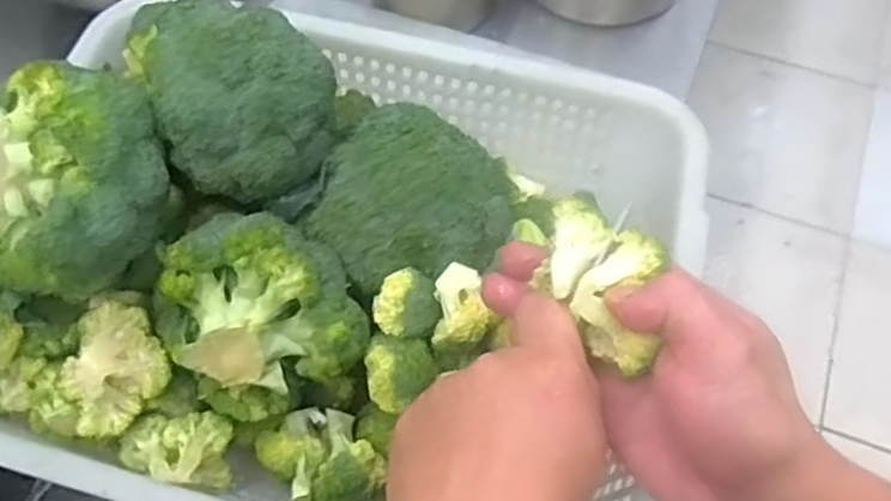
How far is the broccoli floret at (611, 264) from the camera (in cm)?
33.8
